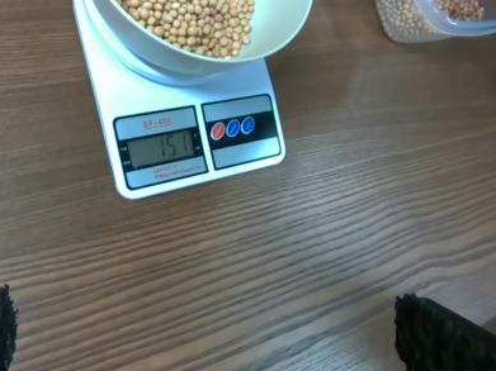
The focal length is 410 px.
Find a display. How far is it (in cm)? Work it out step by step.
Pixel: (156, 150)
Edges: (130, 155), (191, 142)
Size in pixels = √((191 − 130)² + (155 − 142)²) = 62 px
True size ≈ 4.9 cm
Distance from the camera = focal length × true size ÷ size in pixels = 410 × 4.9 ÷ 62 = 32.4 cm
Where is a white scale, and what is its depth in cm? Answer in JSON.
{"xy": [193, 131], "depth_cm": 32.8}
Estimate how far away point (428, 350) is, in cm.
8.7
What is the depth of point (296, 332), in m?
0.35
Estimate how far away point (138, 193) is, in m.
0.31
